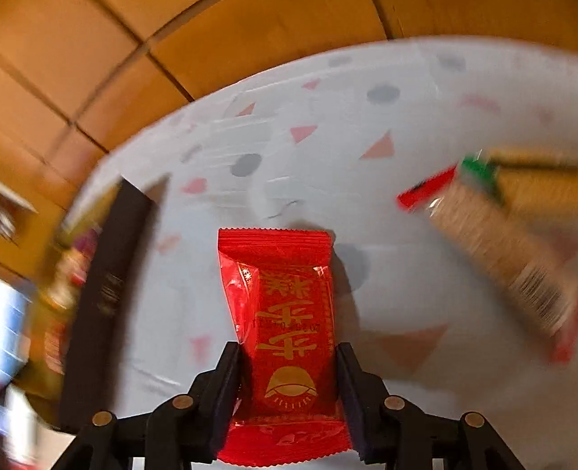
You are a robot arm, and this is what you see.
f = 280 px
- pixel of the red snack packet: (285, 323)
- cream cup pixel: Not visible.
- the spot at (209, 259) ↔ the tray seen at (109, 305) distance: 0.124 meters.
